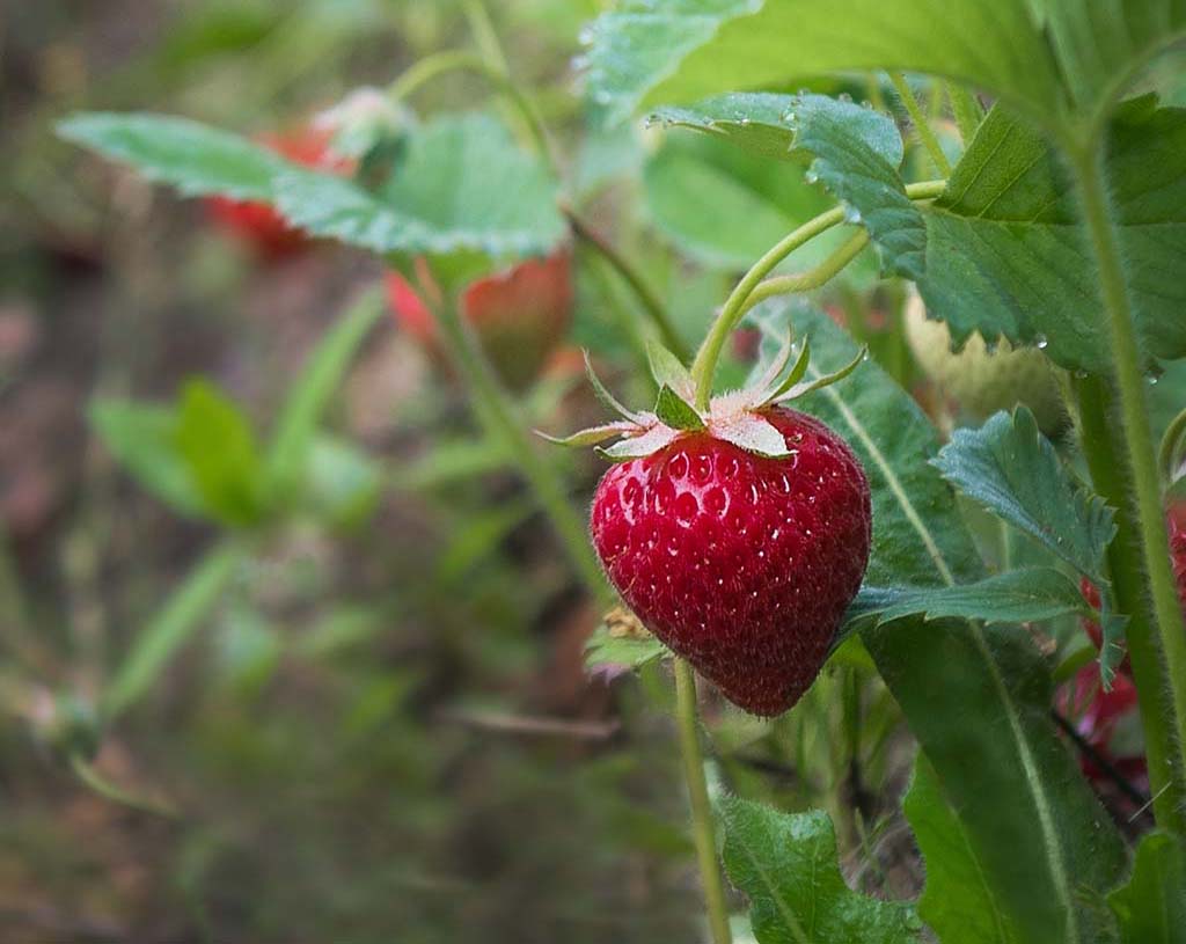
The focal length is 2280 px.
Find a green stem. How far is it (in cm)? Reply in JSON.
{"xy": [517, 440], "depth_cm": 29.8}
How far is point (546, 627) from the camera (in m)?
0.42
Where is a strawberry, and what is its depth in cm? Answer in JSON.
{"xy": [736, 531], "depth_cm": 20.9}
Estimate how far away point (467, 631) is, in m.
0.42
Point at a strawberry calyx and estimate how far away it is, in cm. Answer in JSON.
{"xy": [712, 418], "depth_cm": 21.4}
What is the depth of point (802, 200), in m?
0.30
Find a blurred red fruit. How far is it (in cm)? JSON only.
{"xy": [500, 315], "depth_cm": 37.0}
